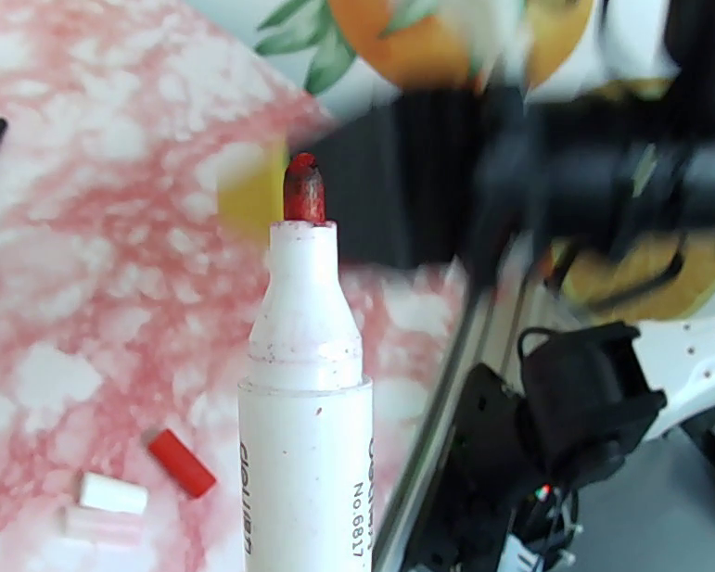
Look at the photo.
Prompt: Can you tell how far the red pen cap seen at (181,465) is from the camera (millimetres)? Digits only.
Response: 299

Prompt: Depth of the point at (394,413) from the viewer (millimetres)? Digits only.
Response: 426

Prompt: I want to know how far the white pen seen at (304,427) is from the camera. Answer in millimetres. Digits only.
Response: 68

